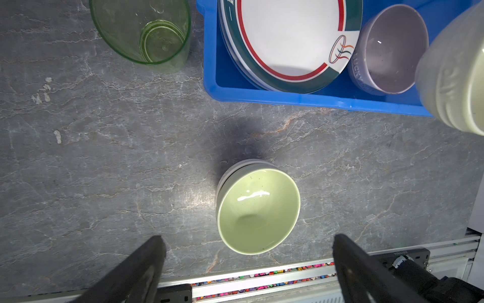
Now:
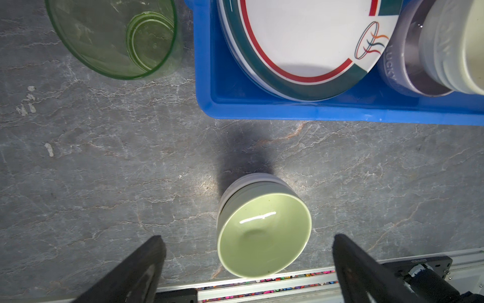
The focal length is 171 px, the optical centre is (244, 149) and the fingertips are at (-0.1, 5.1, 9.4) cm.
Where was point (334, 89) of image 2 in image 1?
[314, 85]
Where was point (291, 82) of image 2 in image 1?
[279, 79]
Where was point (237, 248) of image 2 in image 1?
[234, 229]
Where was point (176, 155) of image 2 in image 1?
[177, 145]
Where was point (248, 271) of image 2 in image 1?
[245, 247]
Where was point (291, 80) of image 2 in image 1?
[279, 78]
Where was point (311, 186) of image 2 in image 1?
[299, 178]
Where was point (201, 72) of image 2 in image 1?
[209, 61]
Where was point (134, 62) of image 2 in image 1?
[145, 60]
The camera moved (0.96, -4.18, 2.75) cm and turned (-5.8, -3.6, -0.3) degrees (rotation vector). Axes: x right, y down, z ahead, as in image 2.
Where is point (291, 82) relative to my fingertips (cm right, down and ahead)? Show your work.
Same point in image 1: (279, 79)
Lens distortion: small
Without the rotation = (279, 79) rotated by (5.8, 3.6, 0.3) degrees = (293, 57)
Parallax in y = 57 - 82 = -25 px
Pixels from centre = 57 - 149 = -92 px
Depth = (focal length × move down - pixels from centre × move ahead) / parallax = (171 × (-4.18) - (-92) × 2.75) / (-25) = (-714.78 - (-253)) / (-25) = -461.78 / (-25) = 18.5 cm
Right of the camera ≈ 5.1 cm
Down from the camera ≈ -6.7 cm
Offset = (right, down, depth) - fingertips = (5.1, -6.7, 18.5) - (-0.1, 5.1, 9.4) = (5.2, -11.8, 9.1) cm
Is that point where the fingertips would close? no
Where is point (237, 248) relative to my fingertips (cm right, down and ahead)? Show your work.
Same point in image 1: (234, 229)
Lens distortion: small
Without the rotation = (234, 229) rotated by (5.8, 3.6, 0.3) degrees = (245, 209)
Parallax in y = 209 - 248 = -39 px
Pixels from centre = 209 - 149 = 60 px
Depth = (focal length × move down - pixels from centre × move ahead) / parallax = (171 × (-4.18) - 60 × 2.75) / (-39) = (-714.78 - 165) / (-39) = -879.78 / (-39) = 22.6 cm
Right of the camera ≈ -1.0 cm
Down from the camera ≈ 12.3 cm
Offset = (right, down, depth) - fingertips = (-1.0, 12.3, 22.6) - (-0.1, 5.1, 9.4) = (-0.9, 7.2, 13.2) cm
Is that point where the fingertips would close? no
